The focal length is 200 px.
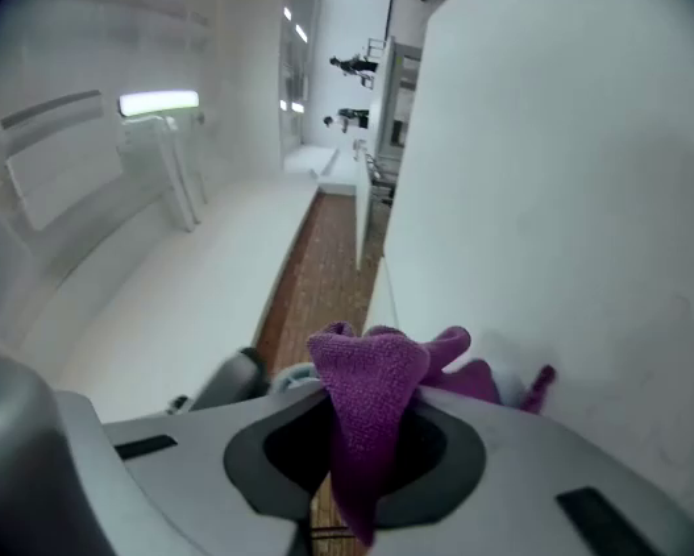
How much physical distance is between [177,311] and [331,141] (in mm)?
5789

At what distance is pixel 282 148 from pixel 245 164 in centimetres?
71.7

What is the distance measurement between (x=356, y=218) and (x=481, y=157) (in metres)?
2.688

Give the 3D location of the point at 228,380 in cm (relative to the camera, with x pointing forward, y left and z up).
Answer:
(10.8, 7.5, -6.4)

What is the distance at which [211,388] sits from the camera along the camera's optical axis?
0.336 ft

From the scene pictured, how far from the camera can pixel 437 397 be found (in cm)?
7.1

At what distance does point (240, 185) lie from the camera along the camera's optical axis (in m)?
3.100

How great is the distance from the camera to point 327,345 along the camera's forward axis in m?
0.086

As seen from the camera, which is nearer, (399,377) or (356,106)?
(399,377)

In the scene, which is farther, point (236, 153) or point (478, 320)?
point (236, 153)

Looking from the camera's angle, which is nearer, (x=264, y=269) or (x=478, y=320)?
(x=478, y=320)

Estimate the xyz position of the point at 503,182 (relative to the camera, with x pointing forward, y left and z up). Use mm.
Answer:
(137, -138, 86)

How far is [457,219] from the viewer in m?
0.216

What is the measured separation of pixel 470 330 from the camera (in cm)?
18.2

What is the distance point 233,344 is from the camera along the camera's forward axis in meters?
1.158

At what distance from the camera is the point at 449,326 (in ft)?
0.731

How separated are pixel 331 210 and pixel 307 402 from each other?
118.31 inches
